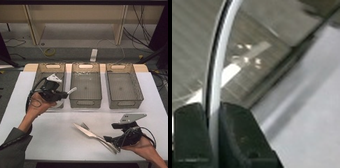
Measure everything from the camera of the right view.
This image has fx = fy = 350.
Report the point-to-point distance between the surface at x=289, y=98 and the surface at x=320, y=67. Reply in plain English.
Somewhere around 4.1 centimetres.
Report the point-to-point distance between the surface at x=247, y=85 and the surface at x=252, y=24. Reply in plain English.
Somewhere around 5.8 centimetres.
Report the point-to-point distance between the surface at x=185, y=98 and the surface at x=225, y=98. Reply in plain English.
Somewhere around 2.9 centimetres.
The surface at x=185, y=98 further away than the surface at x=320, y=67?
no
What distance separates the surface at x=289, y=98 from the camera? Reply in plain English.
Depth: 26.9 centimetres.
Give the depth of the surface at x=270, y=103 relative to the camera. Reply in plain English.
Around 26.2 centimetres.
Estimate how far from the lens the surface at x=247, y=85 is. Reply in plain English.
Looks like 26.3 centimetres.
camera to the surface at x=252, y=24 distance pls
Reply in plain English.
Looks like 29.3 centimetres.
